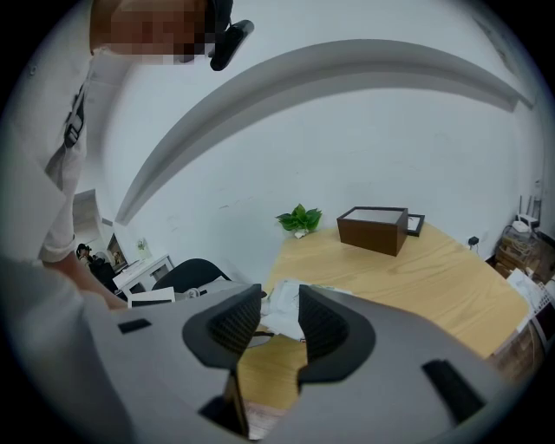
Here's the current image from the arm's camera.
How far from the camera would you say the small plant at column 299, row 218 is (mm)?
589mm
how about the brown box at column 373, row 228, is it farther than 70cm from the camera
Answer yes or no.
no
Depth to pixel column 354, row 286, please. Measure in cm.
27.0cm
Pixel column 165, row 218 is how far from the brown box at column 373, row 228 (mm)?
1438mm
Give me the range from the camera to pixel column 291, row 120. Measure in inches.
20.0in
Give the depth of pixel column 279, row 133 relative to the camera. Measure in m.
0.540m
